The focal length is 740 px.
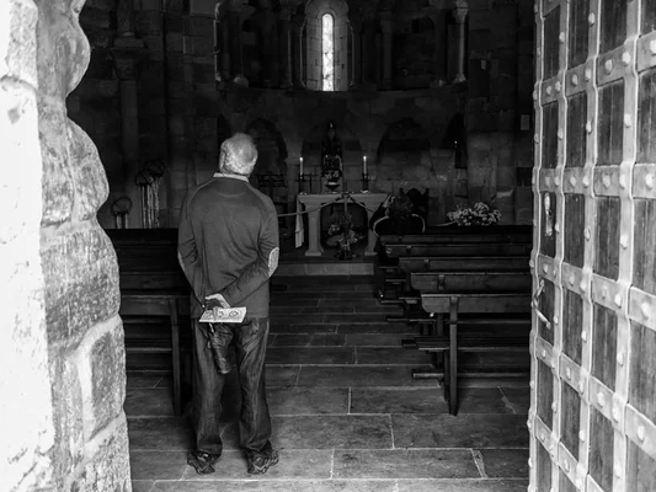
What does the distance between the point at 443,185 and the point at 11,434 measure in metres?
13.9

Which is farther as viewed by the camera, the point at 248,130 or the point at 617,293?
the point at 248,130

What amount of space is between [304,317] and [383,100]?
8119mm

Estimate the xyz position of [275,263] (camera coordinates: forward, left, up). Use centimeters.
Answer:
(370, 26, -9)

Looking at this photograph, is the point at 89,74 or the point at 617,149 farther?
the point at 89,74

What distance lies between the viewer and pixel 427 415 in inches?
187

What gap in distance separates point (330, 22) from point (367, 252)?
6601 mm

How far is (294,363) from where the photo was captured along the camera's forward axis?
601cm

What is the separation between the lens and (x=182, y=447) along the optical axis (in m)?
4.29

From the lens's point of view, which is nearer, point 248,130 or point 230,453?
point 230,453

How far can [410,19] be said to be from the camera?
15314mm

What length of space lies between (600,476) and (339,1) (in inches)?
585

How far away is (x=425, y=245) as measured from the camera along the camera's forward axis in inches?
289

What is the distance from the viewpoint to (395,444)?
4.26 metres

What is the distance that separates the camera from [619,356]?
2.05 meters

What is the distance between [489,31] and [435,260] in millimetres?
6899

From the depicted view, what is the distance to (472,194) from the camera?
1218cm

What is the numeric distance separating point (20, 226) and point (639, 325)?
1553 mm

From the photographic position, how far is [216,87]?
39.7 ft

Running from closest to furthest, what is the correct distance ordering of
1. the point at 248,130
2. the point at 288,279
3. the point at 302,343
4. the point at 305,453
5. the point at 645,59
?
the point at 645,59, the point at 305,453, the point at 302,343, the point at 288,279, the point at 248,130

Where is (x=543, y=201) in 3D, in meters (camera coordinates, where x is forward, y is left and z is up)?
(2.79, -0.81, 0.17)

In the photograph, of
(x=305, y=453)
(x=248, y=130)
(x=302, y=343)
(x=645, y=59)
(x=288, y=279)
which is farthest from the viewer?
(x=248, y=130)

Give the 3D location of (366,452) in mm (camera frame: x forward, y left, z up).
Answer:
(4141, -213, -1148)
